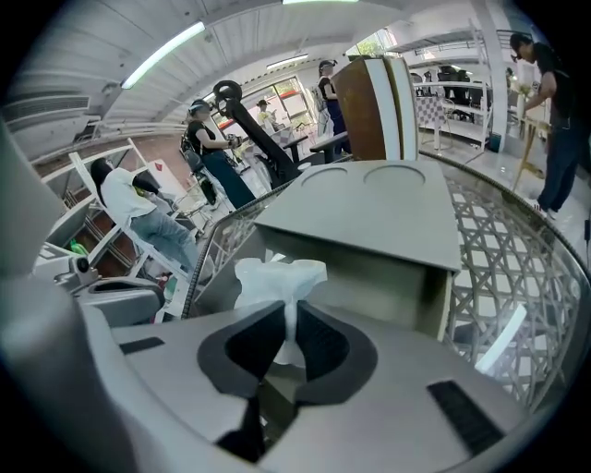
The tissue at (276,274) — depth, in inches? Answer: 4.7 in
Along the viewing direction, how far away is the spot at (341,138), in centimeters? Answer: 59.9 cm
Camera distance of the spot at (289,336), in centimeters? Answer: 9.7 cm
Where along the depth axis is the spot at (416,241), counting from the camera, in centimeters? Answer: 8.8 cm
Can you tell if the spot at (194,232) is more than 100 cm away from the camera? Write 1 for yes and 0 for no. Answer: 1
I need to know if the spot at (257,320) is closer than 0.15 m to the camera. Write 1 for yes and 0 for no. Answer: 1
